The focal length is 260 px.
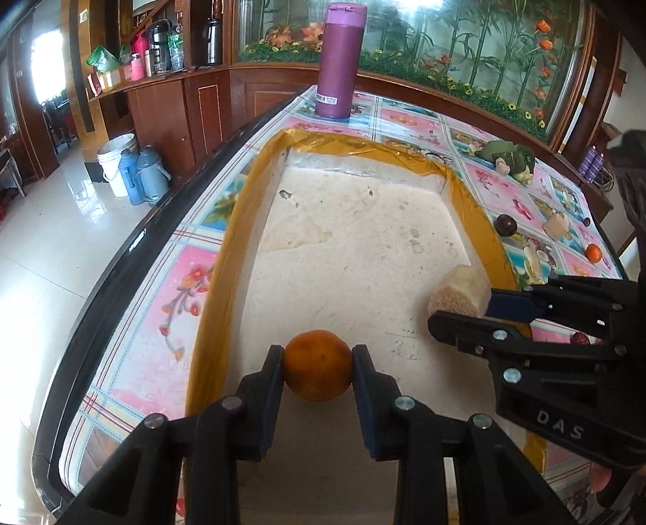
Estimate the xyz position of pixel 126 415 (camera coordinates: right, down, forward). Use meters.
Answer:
(-0.113, 0.084, 0.100)

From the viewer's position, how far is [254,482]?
0.298ft

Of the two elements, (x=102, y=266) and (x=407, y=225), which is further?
(x=102, y=266)

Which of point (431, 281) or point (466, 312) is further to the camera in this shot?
point (431, 281)

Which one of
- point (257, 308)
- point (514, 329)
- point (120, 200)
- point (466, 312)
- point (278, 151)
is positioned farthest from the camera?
point (120, 200)

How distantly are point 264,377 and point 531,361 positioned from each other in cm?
10.5

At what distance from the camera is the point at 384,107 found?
464mm

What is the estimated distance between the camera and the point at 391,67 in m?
0.970

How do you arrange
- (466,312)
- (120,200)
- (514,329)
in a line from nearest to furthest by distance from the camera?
(514,329) < (466,312) < (120,200)

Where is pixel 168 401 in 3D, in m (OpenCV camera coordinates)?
(-0.086, 0.076, 0.113)

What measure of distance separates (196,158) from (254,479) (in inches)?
60.66

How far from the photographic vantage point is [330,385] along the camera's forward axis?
0.100 m

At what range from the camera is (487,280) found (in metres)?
0.181

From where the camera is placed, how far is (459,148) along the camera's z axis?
40.9 centimetres

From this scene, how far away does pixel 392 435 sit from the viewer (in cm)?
6.3

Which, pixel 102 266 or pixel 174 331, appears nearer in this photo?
pixel 174 331

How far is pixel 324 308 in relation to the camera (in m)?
0.163

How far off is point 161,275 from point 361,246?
15.3 cm

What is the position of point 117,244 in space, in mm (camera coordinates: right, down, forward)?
(-1128, -128, 1122)

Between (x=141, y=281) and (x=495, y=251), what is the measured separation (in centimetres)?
27.1

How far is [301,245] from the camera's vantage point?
0.194m

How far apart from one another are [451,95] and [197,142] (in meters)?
1.328

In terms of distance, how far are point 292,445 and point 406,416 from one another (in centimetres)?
7.2
